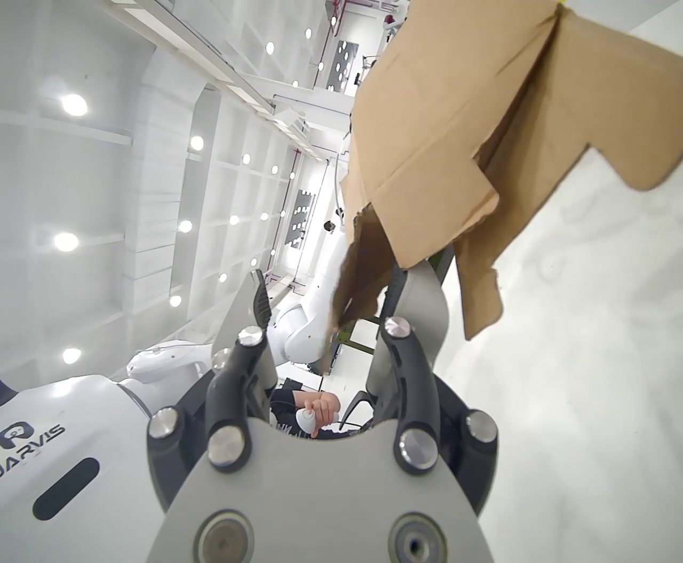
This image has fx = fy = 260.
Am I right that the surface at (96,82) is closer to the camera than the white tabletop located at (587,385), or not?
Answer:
no
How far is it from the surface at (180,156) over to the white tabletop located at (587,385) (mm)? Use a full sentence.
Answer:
Measured point to point, the surface at (180,156) and the white tabletop located at (587,385) are 5146 mm apart.
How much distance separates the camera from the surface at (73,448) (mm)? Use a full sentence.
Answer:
Looking through the camera, the surface at (73,448) is about 246 mm away.
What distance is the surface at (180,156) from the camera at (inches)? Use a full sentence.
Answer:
Relative to the camera, the surface at (180,156) sits at a depth of 160.5 in.
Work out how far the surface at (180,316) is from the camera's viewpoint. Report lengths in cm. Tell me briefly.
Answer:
The depth of the surface at (180,316) is 490.7 cm.
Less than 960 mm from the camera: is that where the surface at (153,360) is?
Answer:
yes
